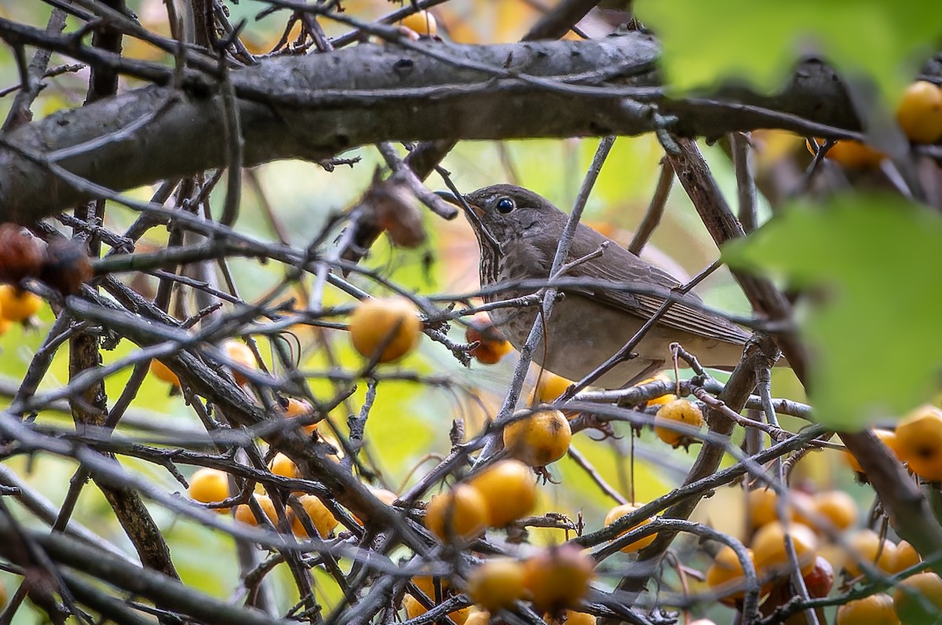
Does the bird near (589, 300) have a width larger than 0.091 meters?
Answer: no
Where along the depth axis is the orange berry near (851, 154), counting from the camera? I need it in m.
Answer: 0.360
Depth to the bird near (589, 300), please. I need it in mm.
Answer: 549
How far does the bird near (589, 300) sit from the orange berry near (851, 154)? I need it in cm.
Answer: 19.9
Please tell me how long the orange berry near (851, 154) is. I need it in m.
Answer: 0.021
